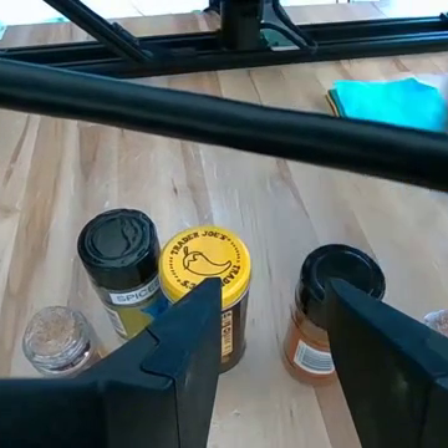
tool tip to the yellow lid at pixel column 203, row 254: 0.109 metres
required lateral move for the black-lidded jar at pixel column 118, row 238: left
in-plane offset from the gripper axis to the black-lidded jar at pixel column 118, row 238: left 0.077 metres and down 0.029 metres
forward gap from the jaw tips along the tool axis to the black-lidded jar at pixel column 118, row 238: 0.111 metres
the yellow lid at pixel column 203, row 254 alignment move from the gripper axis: left 0.029 metres and down 0.033 metres
